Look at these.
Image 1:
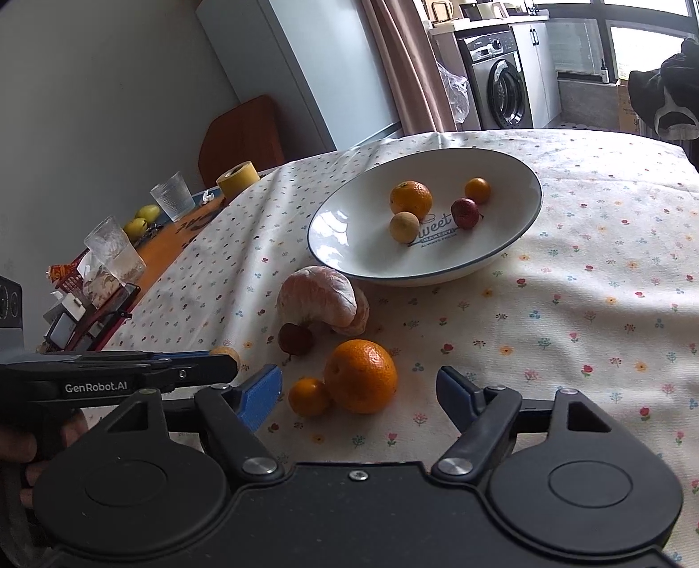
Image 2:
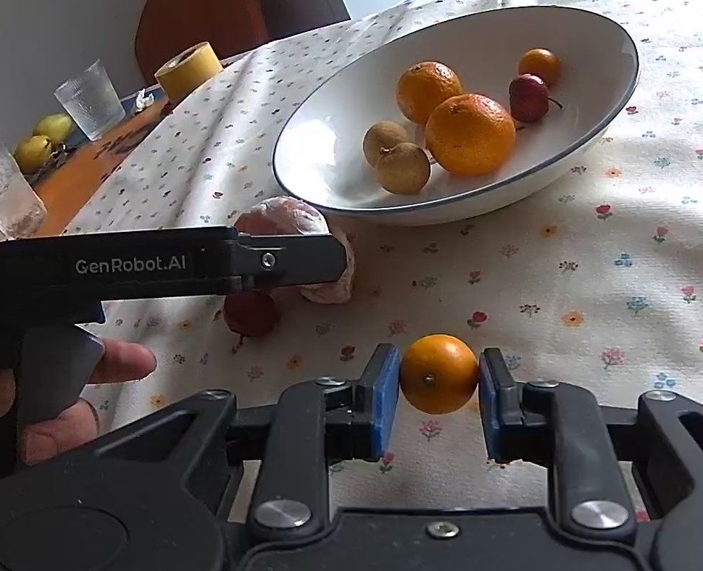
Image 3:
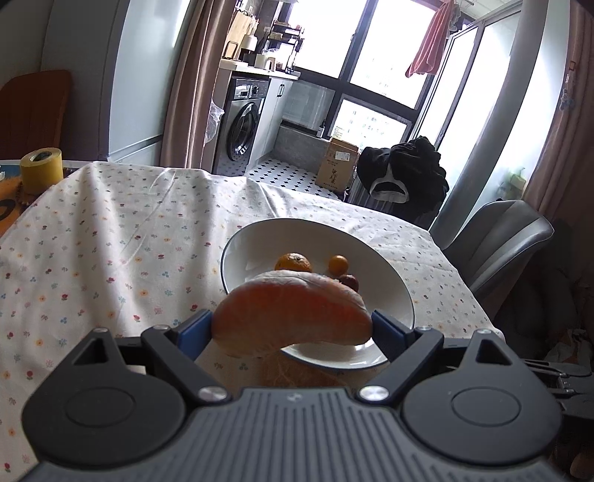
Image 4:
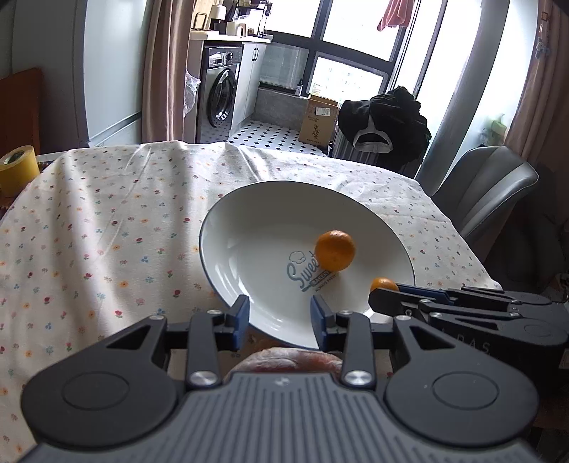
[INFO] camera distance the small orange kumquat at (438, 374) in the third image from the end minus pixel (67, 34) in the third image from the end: -1045 millimetres
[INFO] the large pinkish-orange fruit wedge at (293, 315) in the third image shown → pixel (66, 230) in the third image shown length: 311 millimetres
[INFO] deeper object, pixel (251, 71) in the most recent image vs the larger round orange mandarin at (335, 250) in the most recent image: Pixel (251, 71) in the most recent image
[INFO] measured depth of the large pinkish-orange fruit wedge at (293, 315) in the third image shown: 131 millimetres
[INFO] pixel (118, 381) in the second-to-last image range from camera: 57 millimetres
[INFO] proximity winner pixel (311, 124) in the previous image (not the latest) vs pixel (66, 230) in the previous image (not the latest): Pixel (66, 230) in the previous image (not the latest)
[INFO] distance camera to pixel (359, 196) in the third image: 1312 millimetres
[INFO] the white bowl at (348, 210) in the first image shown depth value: 338 millimetres
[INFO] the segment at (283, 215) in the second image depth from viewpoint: 234 millimetres
